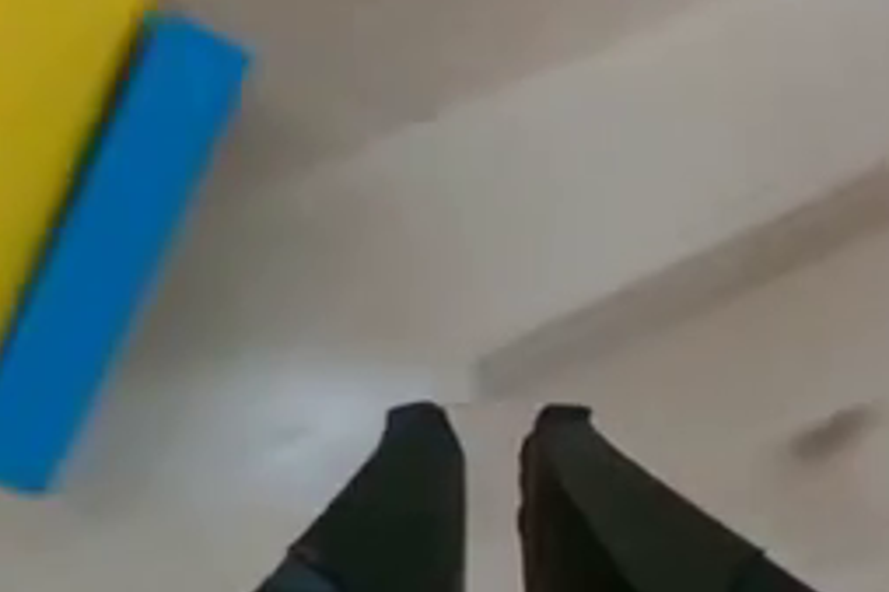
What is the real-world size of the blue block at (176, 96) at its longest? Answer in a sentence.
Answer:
I'd say 2.9 inches.
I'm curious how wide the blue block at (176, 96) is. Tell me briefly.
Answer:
Best guess: 0.6 inches.
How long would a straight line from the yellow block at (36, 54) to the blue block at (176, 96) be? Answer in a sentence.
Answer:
It comes to 0.9 inches.
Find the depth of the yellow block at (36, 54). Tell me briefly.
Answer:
Around 6.8 inches.
